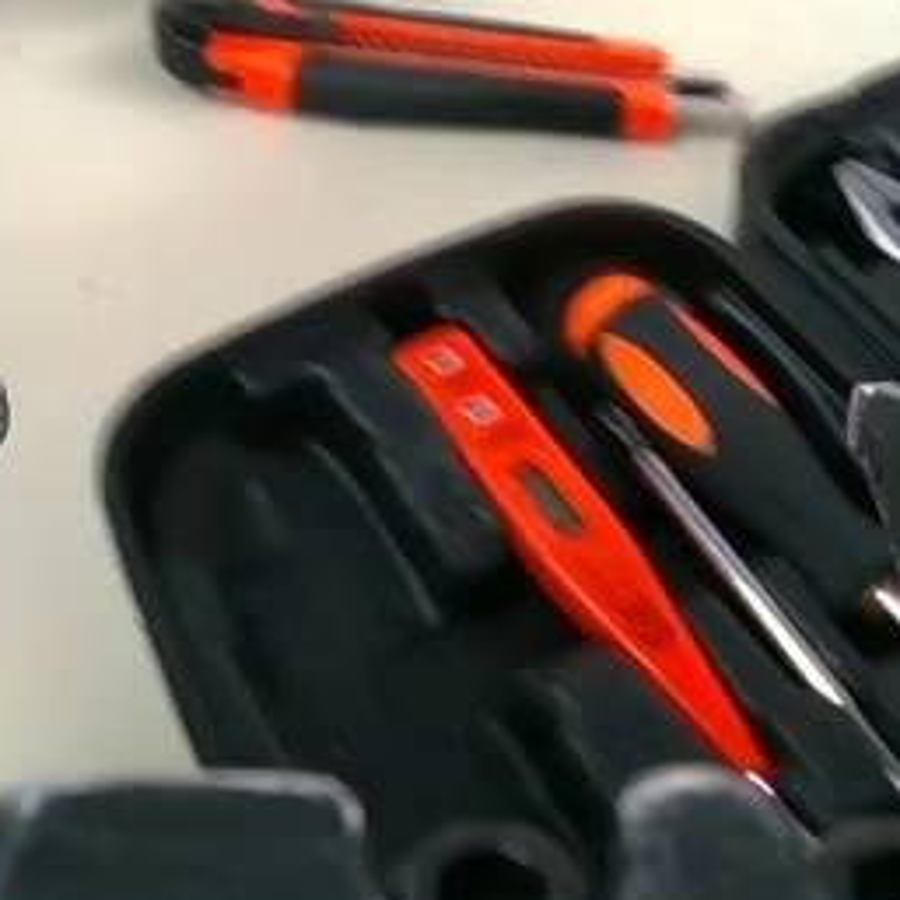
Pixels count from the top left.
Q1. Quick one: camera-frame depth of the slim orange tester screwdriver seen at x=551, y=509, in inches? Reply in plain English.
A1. The distance between the lens and the slim orange tester screwdriver seen at x=551, y=509 is 10 in.

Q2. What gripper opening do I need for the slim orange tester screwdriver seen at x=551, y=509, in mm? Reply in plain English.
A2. The breadth of the slim orange tester screwdriver seen at x=551, y=509 is about 19 mm.

